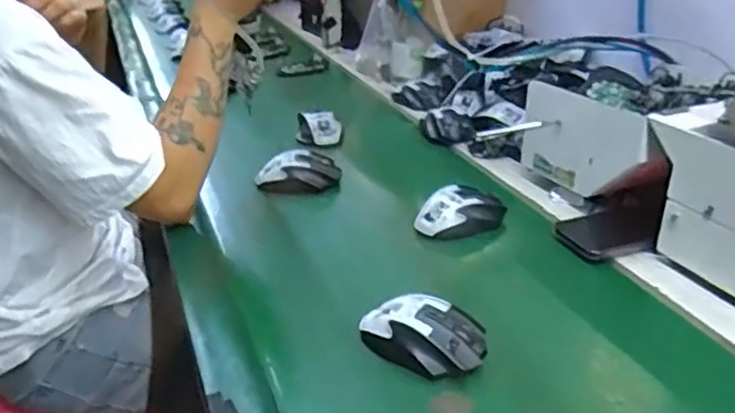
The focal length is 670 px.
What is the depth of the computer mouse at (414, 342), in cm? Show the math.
Endpoints: (366, 313), (482, 365)
True span ~ 11.5 cm
Span in the image = sqrt((482 - 366)**2 + (365 - 313)**2) = 127 px
Depth = focal length * true span / span in the image = 670 * 11.5 / 127 = 60.7 cm
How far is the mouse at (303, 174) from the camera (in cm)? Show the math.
Endpoints: (256, 175), (342, 175)
True span ~ 12.0 cm
Span in the image = 342 - 256 = 86 px
Depth = focal length * true span / span in the image = 670 * 12.0 / 86 = 93.5 cm
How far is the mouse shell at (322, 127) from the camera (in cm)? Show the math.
Endpoints: (297, 130), (343, 130)
True span ~ 7.5 cm
Span in the image = 343 - 297 = 46 px
Depth = focal length * true span / span in the image = 670 * 7.5 / 46 = 109.2 cm
